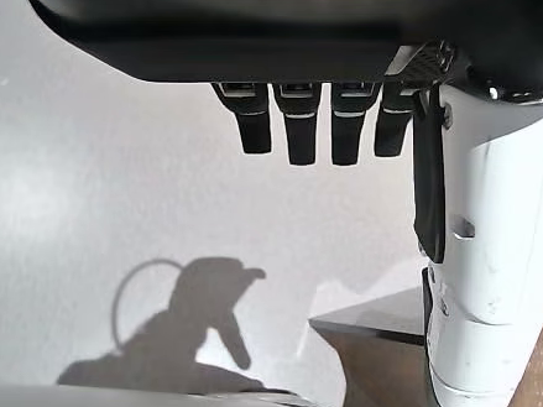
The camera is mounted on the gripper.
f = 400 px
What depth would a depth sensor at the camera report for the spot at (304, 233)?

Approximately 0.671m

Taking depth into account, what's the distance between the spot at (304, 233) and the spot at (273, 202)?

Approximately 0.073m

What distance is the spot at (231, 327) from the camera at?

Approximately 0.604m

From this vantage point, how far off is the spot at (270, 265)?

Approximately 0.643m

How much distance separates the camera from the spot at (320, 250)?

Approximately 0.666m

